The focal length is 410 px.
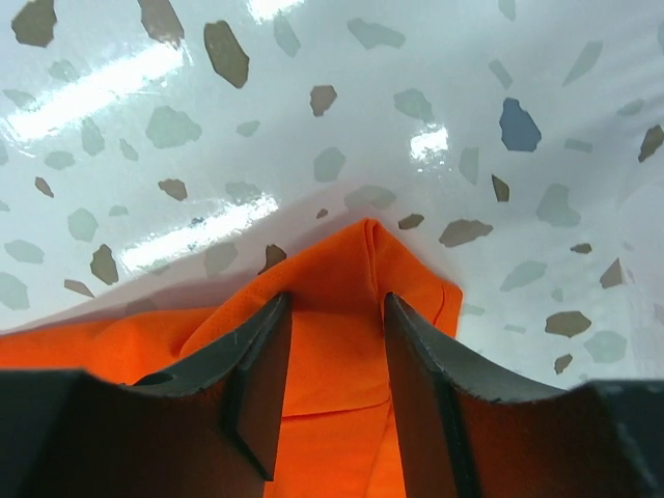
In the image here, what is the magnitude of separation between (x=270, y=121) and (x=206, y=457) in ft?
0.378

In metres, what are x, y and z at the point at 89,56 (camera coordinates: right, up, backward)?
(-0.083, 0.066, -0.134)

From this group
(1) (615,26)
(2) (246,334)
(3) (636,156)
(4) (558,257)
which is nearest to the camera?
(2) (246,334)

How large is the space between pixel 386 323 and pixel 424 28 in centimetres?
9.9

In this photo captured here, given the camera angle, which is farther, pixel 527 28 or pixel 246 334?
pixel 527 28

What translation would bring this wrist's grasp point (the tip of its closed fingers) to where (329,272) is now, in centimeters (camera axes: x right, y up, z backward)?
(-0.3, 1.1, -1.3)

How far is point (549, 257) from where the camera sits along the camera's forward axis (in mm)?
171

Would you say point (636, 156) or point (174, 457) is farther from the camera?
point (636, 156)

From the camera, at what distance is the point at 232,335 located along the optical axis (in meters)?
0.104

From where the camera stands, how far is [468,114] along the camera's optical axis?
142mm

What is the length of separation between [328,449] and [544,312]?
0.431 ft

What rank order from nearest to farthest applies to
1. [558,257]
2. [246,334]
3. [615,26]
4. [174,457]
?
1. [174,457]
2. [246,334]
3. [615,26]
4. [558,257]

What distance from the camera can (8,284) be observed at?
0.182 metres

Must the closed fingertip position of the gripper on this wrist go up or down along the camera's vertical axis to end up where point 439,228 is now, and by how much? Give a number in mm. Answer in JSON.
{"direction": "up", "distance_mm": 29}

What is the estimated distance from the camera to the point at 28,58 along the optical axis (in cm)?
13.5

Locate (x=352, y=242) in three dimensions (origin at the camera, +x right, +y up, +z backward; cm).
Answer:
(0.5, 0.5, -15.8)

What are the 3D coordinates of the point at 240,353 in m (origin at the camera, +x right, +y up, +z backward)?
(-0.022, -0.022, -0.091)

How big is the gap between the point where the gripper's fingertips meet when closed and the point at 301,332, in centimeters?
3.4

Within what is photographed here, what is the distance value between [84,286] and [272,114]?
0.387ft

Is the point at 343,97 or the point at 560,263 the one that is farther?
the point at 560,263

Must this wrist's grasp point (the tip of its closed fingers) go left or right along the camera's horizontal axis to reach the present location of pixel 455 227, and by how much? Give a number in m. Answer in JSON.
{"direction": "right", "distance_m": 0.048}

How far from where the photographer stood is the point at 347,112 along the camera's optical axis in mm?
142

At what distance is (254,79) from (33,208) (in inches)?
4.17

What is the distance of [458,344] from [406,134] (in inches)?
3.18

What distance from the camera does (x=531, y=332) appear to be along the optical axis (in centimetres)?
19.2

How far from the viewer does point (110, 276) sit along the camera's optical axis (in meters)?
0.179

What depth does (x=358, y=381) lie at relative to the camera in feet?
0.626
